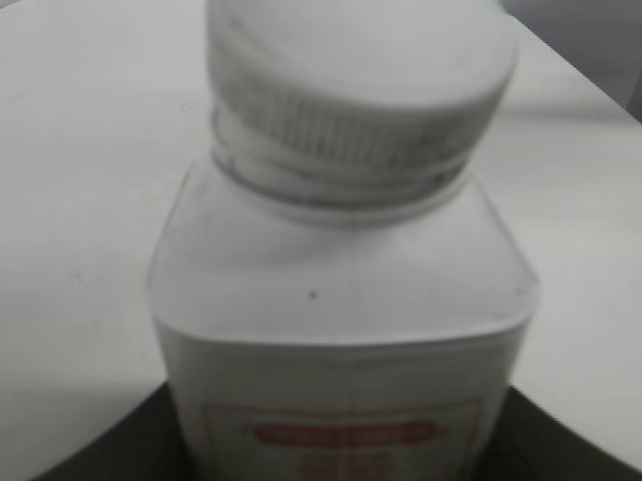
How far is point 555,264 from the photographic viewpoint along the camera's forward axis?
0.737ft

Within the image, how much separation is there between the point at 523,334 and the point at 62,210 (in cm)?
21.6

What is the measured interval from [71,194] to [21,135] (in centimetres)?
8.6

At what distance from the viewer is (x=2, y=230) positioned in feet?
0.746

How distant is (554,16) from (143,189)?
0.576 meters

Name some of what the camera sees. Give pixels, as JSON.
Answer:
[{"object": "bottle", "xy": [341, 302]}]

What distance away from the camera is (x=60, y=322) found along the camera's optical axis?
0.183 meters

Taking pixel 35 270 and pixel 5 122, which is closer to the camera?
pixel 35 270

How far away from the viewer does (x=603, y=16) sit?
2.019 ft

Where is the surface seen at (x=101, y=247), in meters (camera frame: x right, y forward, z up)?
(-0.098, 0.221, -0.010)

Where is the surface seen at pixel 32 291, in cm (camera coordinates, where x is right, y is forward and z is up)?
(-11.4, 19.6, -2.6)

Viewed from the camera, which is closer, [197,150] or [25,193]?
[25,193]

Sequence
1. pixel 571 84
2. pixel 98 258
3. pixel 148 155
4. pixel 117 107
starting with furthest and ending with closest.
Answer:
1. pixel 571 84
2. pixel 117 107
3. pixel 148 155
4. pixel 98 258

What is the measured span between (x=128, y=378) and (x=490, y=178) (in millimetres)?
216

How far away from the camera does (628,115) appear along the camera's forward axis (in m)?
0.361

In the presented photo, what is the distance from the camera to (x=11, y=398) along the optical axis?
155 millimetres

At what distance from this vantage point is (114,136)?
1.022 feet

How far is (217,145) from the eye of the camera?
11.86 inches
